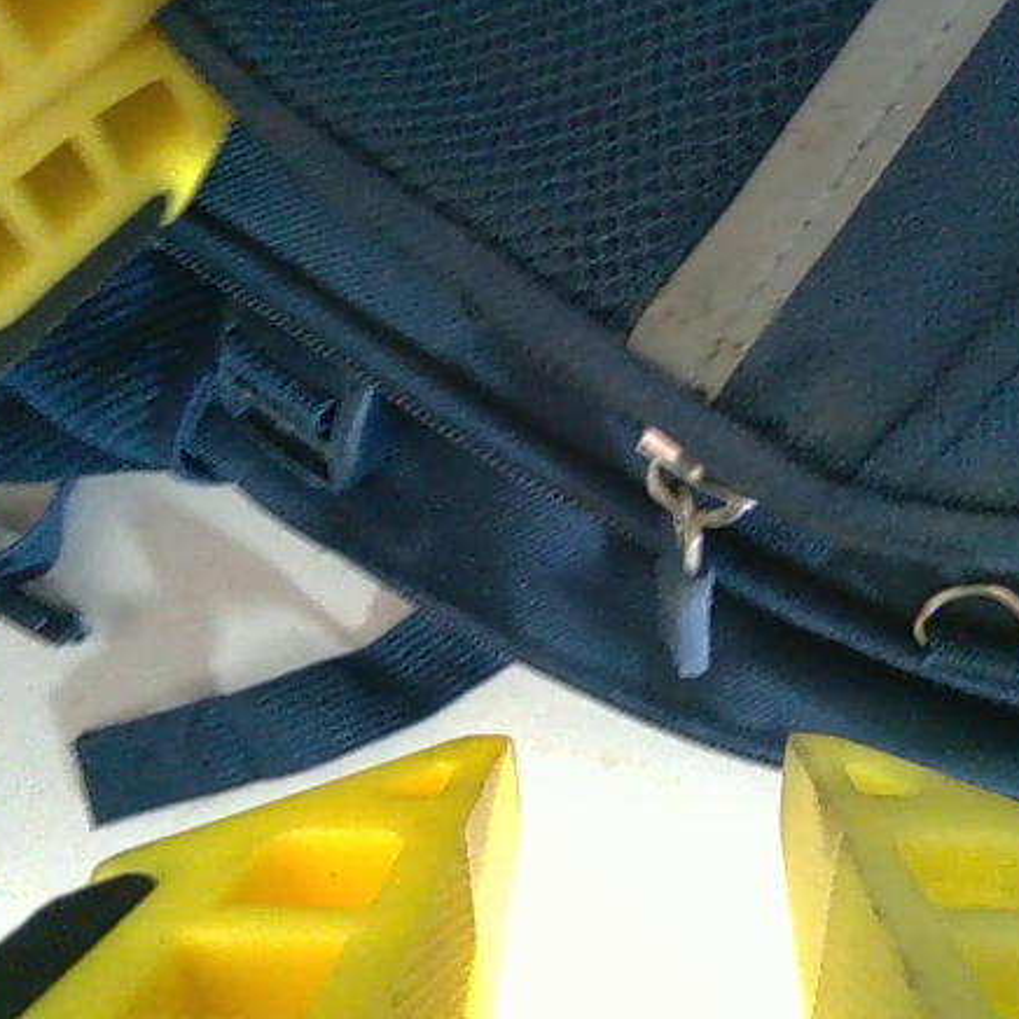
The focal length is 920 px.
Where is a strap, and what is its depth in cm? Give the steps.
Location: (276, 728)
Edges: (278, 678), (310, 766)
Apparent span = sqrt((310 - 278)^2 + (766 - 678)^2) = 94 px
Real span: about 2.4 cm
Distance from the camera = focal length * real span / apparent span = 920 * 2.4 / 94 = 23.5 cm
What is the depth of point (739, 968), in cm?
21.0
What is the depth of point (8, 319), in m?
0.10
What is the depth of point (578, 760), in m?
0.22
